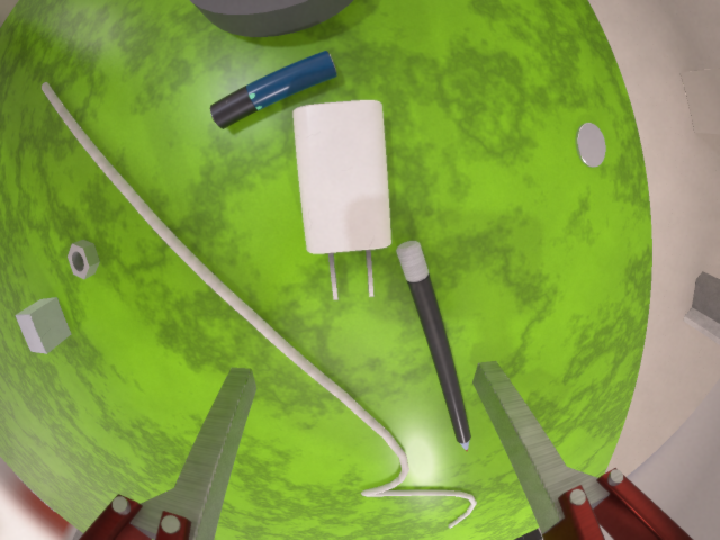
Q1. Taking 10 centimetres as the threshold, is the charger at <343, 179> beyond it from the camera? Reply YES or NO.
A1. NO

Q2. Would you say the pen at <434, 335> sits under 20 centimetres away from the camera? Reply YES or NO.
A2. YES

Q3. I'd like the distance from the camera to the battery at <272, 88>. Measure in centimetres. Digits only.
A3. 7.9

